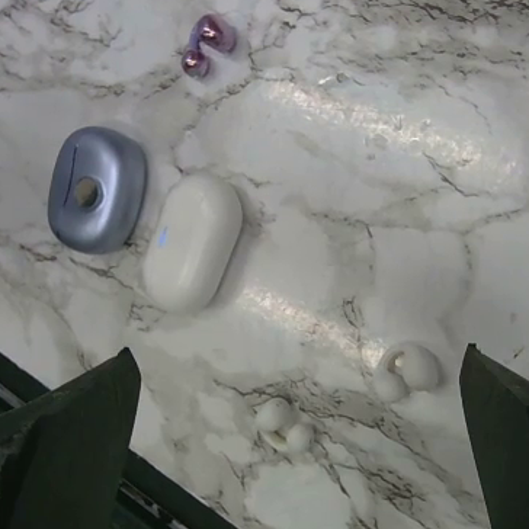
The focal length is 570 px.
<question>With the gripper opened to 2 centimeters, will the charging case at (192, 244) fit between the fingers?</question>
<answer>No.</answer>
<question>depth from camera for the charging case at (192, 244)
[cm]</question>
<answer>Roughly 25.7 centimeters.</answer>
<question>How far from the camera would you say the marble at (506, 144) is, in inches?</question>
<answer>Roughly 8.7 inches.</answer>
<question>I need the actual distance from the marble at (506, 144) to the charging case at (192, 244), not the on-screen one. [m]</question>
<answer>Roughly 0.140 meters.</answer>
